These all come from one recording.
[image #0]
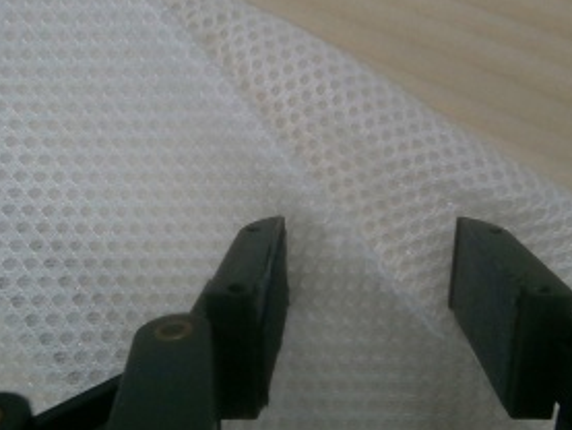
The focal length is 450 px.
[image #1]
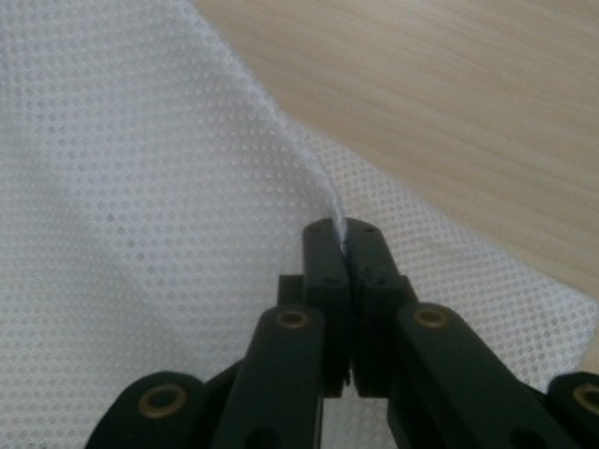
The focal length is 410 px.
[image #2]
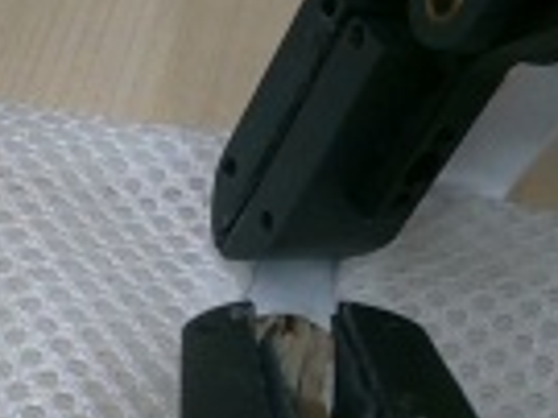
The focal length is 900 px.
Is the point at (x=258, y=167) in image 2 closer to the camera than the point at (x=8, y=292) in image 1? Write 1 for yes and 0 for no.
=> 1
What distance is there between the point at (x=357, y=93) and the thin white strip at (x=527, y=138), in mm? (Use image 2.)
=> 44 mm
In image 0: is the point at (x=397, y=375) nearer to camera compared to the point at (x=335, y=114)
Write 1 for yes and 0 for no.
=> 1
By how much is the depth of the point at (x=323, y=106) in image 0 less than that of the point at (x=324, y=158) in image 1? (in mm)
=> 61 mm
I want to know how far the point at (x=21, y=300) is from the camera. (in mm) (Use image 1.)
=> 171 mm
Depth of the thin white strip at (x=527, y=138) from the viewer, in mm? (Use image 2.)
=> 140 mm
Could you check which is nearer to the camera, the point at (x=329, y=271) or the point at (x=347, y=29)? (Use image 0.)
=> The point at (x=329, y=271)
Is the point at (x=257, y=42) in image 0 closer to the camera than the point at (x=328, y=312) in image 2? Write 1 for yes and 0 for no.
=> 0
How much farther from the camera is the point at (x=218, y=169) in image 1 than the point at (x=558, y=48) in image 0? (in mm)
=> 34 mm
